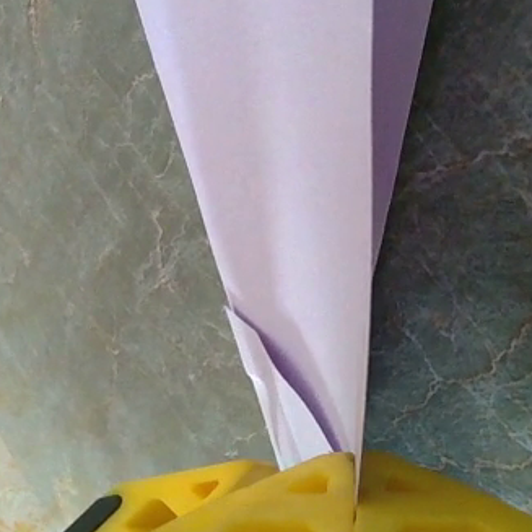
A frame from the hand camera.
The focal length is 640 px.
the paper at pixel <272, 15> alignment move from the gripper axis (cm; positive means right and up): (-1.5, 6.0)
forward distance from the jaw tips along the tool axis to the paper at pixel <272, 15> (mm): 46
